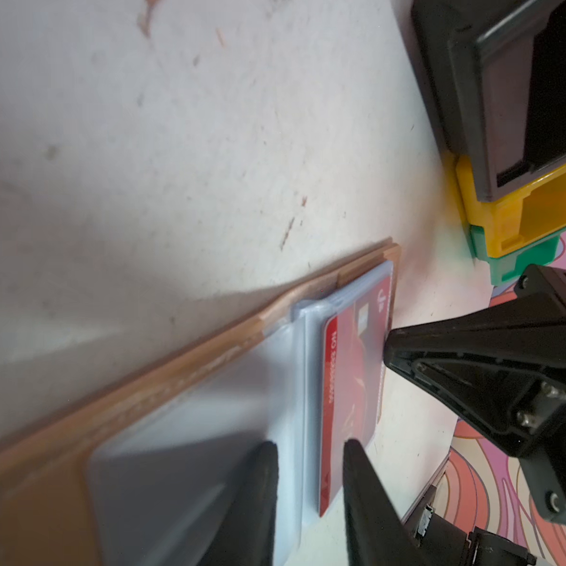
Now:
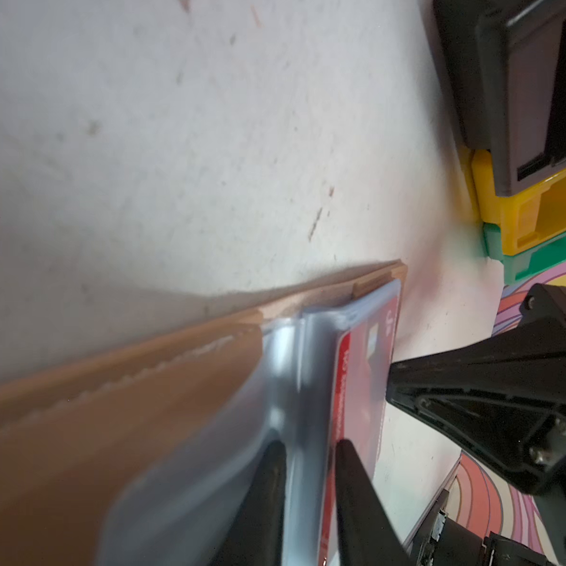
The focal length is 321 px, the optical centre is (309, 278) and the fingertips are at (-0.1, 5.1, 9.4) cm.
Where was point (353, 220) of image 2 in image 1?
[327, 227]
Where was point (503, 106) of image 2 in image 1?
[478, 117]
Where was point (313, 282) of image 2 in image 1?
[289, 283]
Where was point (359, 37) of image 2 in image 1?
[331, 52]
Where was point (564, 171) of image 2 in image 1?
[545, 178]
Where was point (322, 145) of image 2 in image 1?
[293, 157]
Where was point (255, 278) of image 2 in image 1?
[224, 288]
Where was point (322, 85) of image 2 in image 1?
[292, 100]
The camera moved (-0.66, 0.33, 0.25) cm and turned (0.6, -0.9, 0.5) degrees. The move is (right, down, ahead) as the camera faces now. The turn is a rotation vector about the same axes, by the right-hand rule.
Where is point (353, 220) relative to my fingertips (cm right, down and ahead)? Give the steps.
In image 1: (327, 227)
Lens distortion: small
Corrected for the turn = (327, 227) rotated by (-0.6, 0.9, -0.5) degrees = (332, 230)
Shift in x = 332 − 353 = -21 px
Pixels from centre = 332 − 309 = 23 px
Depth = (focal length × move right − pixels from centre × move ahead) / shift = (321 × (-0.66) − 23 × 0.25) / (-21) = (-211.86 − 5.75) / (-21) = -217.61 / (-21) = 10.4 cm
Right of the camera = (x − centre x) × depth / focal length = (353 − 309) × 10.4 / 321 = 1.4 cm
Down from the camera = (y − centre y) × depth / focal length = (220 − 278) × 10.4 / 321 = -1.9 cm
Offset = (right, down, depth) − fingertips = (1.4, -1.9, 10.4) − (-0.1, 5.1, 9.4) = (1.5, -7.0, 1.0) cm
Would closing now pinch that exact spot? no
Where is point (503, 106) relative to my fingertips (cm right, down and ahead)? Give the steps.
In image 1: (478, 117)
Lens distortion: small
Corrected for the turn = (478, 117) rotated by (-0.6, 0.9, -0.5) degrees = (482, 118)
Shift in x = 482 − 503 = -21 px
Pixels from centre = 482 − 309 = 173 px
Depth = (focal length × move right − pixels from centre × move ahead) / shift = (321 × (-0.66) − 173 × 0.25) / (-21) = (-211.86 − 43.25) / (-21) = -255.11 / (-21) = 12.1 cm
Right of the camera ≈ 7.3 cm
Down from the camera ≈ -6.1 cm
Offset = (right, down, depth) − fingertips = (7.3, -6.1, 12.1) − (-0.1, 5.1, 9.4) = (7.4, -11.2, 2.7) cm
Would closing now pinch that exact spot? no
